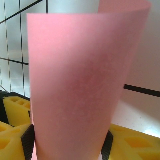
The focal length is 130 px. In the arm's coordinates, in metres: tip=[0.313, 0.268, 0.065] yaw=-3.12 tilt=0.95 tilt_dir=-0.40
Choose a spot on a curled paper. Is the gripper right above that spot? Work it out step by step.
Curled paper: pixel (80, 83)
Where the gripper would land: (66, 129)
Offset right in the image ≈ 0.034 m
Offset up in the image ≈ 0.039 m
Image right, in the arm's axes = (cos(yaw), sin(yaw)) = (cos(-3.12), sin(-3.12)) = (-1.000, -0.022)
Image up, in the arm's axes = (-sin(yaw), cos(yaw)) = (0.022, -1.000)
Move = offset right · image right + offset up · image up = 0.034 · (-1.000, -0.022) + 0.039 · (0.022, -1.000) = (-0.033, -0.040) m
New position = tip + move = (0.313, 0.268) + (-0.033, -0.040) = (0.280, 0.228) m
Length of the move = √((-0.033)² + (-0.040)²) = 0.052 m
Lined up (within 0.02 m)? 0.052 ≥ 0.02, so no
